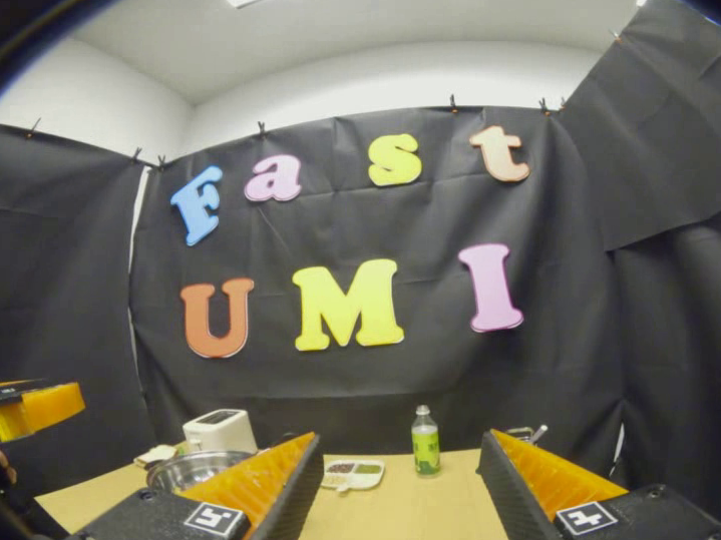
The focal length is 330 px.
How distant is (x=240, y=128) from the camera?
4.802ft

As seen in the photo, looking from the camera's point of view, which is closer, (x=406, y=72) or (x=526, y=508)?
(x=526, y=508)

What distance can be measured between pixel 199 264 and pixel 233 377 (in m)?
0.493

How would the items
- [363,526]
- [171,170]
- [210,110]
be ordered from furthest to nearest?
1. [210,110]
2. [171,170]
3. [363,526]

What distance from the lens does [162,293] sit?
1112 mm

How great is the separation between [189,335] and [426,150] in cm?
117.3

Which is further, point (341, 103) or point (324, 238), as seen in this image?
point (341, 103)

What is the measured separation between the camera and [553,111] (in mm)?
1034

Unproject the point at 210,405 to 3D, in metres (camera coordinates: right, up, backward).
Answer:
(-0.569, -0.531, -0.987)

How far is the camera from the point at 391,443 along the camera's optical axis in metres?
0.875

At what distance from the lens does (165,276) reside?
3.687 ft

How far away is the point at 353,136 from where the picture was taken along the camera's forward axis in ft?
3.979

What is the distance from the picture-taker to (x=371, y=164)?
1.161 meters

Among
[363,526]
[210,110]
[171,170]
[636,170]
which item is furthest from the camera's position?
[210,110]

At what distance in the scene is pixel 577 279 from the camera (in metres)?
0.873

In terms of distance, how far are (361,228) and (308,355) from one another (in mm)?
511

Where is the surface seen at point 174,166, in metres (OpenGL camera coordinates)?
(-0.875, 0.577, -1.263)

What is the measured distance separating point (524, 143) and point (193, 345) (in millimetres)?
1507

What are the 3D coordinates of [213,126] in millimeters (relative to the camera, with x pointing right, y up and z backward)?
(-844, 940, -1518)

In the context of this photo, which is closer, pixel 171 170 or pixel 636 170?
pixel 636 170

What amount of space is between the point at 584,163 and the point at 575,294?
565 millimetres

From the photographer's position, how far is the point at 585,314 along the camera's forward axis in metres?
0.839

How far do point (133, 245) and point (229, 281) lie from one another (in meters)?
0.542
